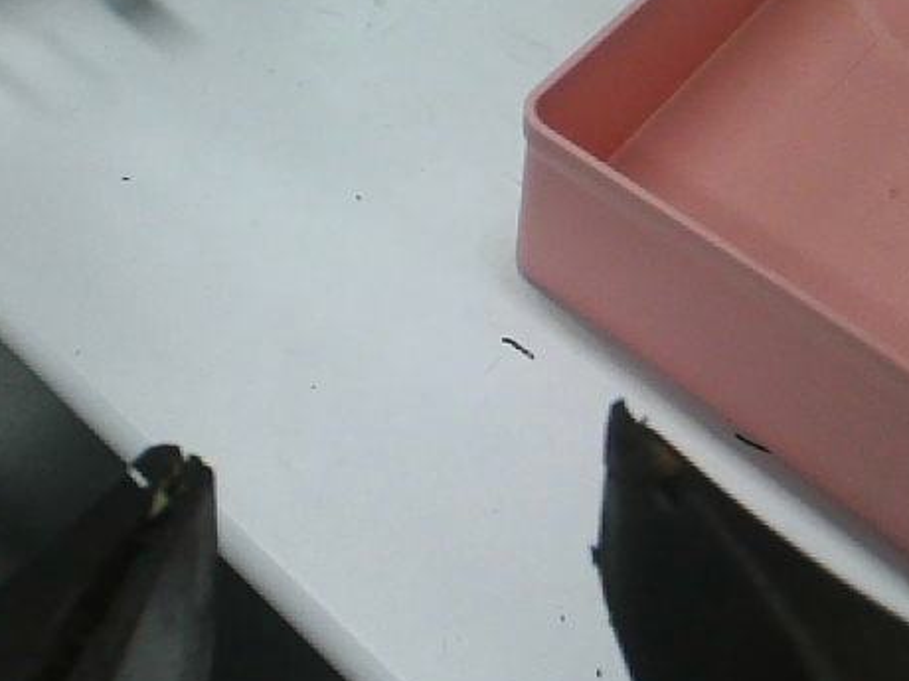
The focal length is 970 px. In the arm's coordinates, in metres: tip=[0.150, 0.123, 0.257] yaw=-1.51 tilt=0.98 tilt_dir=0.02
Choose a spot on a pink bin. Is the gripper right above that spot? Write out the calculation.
Pink bin: at (773, 166)
Spot straight below the gripper: below the image
Offset right in the image ≈ 0.190 m
Offset up in the image ≈ 0.251 m
Image right, in the arm's axes = (cos(yaw), sin(yaw)) = (cos(-1.51), sin(-1.51)) = (0.061, -0.998)
Image up, in the arm's axes = (-sin(yaw), cos(yaw)) = (0.998, 0.061)
Move = offset right × image right + offset up × image up = 0.190 × (0.061, -0.998) + 0.251 × (0.998, 0.061) = (0.262, -0.174) m
Target = tip + move = (0.150, 0.123) + (0.262, -0.174) = (0.412, -0.051) m
Length of the move = √(0.262² + (-0.174)²) = 0.315 m
Lined up (within 0.02 m)? 0.315 ≥ 0.02, so no
